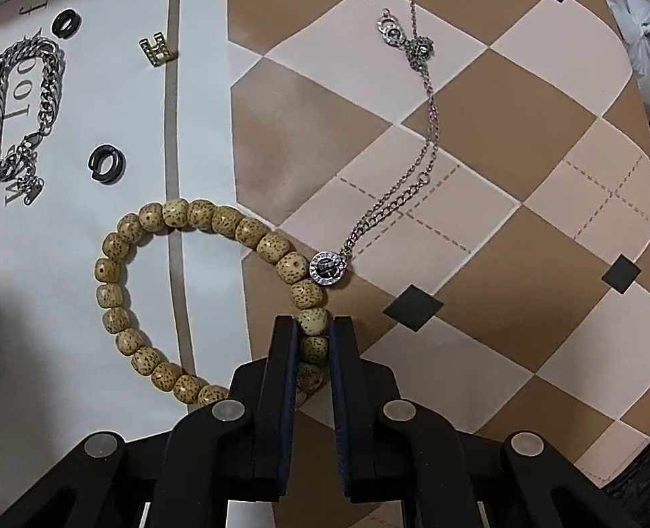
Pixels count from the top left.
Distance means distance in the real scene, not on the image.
[request] From the point at (x=258, y=296), how far is the point at (x=514, y=371)?
[reply] around 9.1 centimetres
[request] Say the depth of the point at (x=173, y=84).
[reply] around 13.3 centimetres
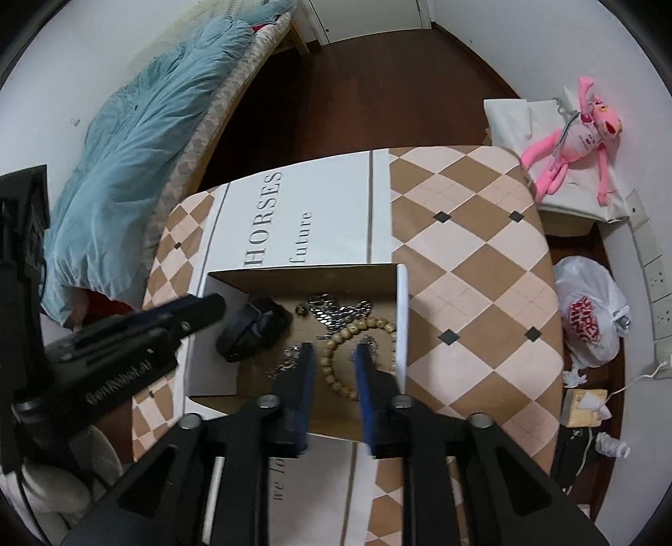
[request] From the point at (x=163, y=181), how far is the point at (x=483, y=172)?
[reply] around 60.4 centimetres
[request] Say the depth of the point at (x=326, y=75).
[reply] around 121.2 centimetres
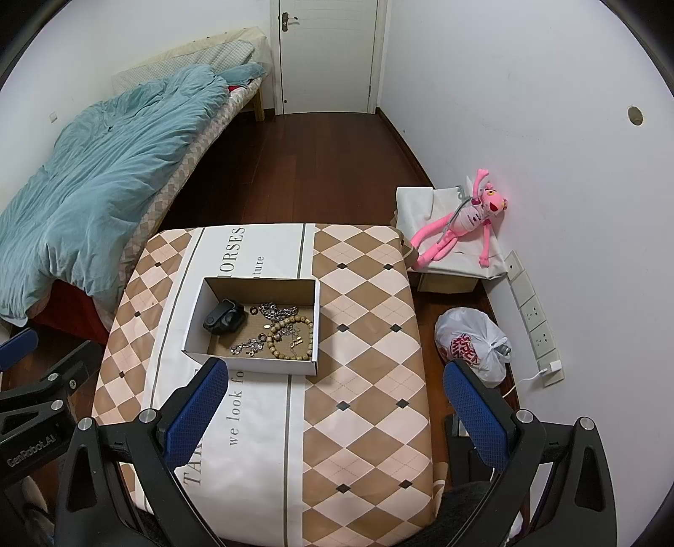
[request] From the point at (x=433, y=165), how far is the point at (x=330, y=132)?
[reply] around 97.1 centimetres
[request] Say the depth of the point at (x=433, y=165).
[reply] around 121.6 centimetres
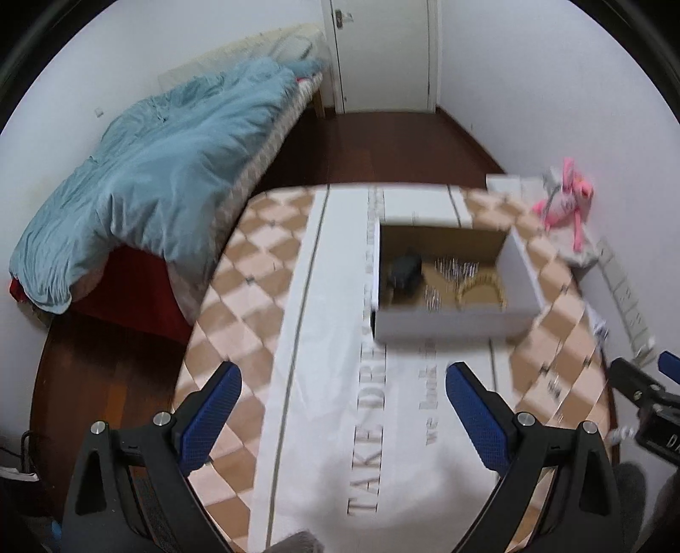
[request] From the point at (x=535, y=130), how far is the point at (x=522, y=132)?
[reply] around 11.8 centimetres
[request] Say the depth of the point at (x=171, y=220).
[reply] around 34.2 centimetres
